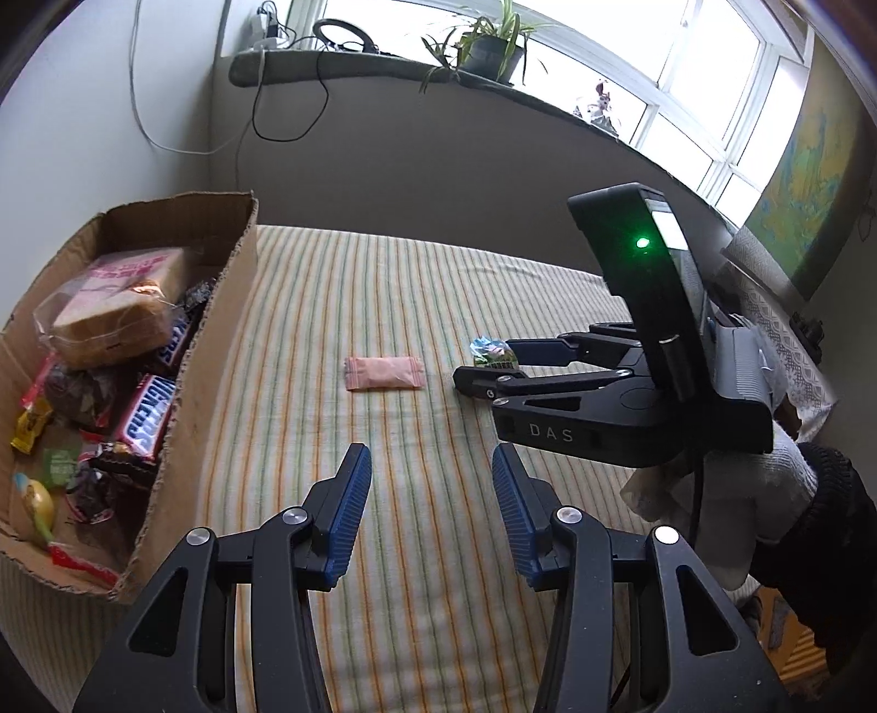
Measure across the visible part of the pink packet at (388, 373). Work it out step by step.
Physical size ~ 5.0 cm
Endpoints: (345, 374), (424, 373)
Size in the image = sqrt((424 - 345)**2 + (374 - 373)**2) = 79 px
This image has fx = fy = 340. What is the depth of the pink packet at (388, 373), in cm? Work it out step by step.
Depth = focal length * physical size / size in the image = 340 * 5.0 / 79 = 21.5 cm
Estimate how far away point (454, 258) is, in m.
0.322
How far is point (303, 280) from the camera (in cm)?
24.5
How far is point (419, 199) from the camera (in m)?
0.649
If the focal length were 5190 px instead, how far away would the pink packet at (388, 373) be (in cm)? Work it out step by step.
Depth = focal length * physical size / size in the image = 5190 * 5.0 / 79 = 328.5 cm
